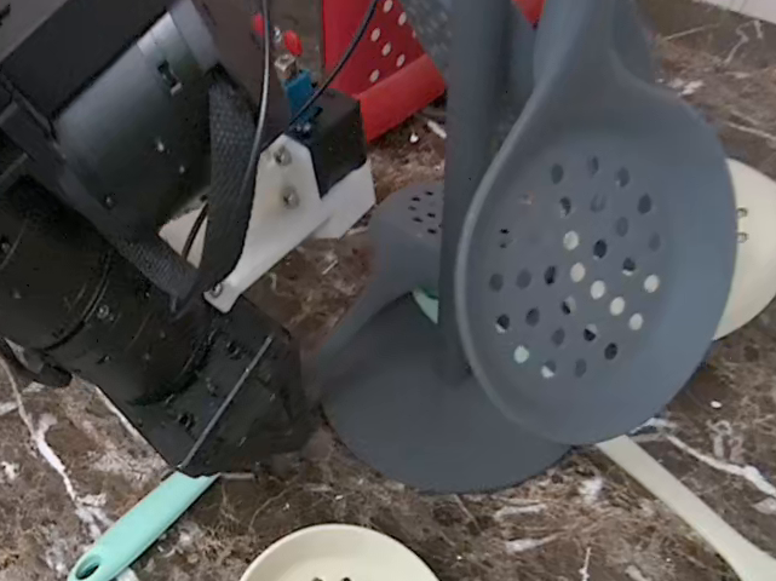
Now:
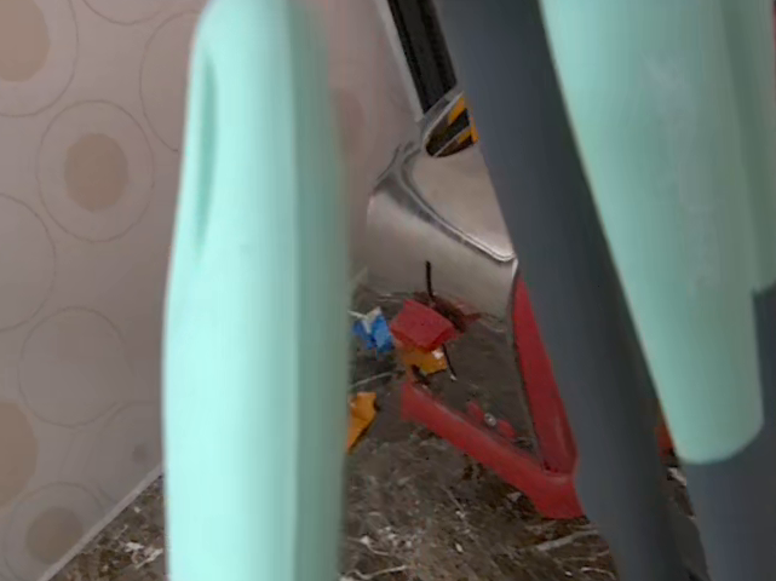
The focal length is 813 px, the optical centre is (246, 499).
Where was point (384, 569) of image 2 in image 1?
hidden
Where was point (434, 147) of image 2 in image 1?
out of view
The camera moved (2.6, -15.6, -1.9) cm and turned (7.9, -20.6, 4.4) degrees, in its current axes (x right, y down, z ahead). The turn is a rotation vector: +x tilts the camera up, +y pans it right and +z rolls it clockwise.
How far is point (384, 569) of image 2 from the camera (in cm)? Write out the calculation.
Match in image 1: hidden, so can't triangulate
Estimated depth ≈ 55.7 cm
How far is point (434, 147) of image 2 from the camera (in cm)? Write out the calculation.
Match in image 1: out of view, so can't triangulate
Estimated depth ≈ 48.8 cm
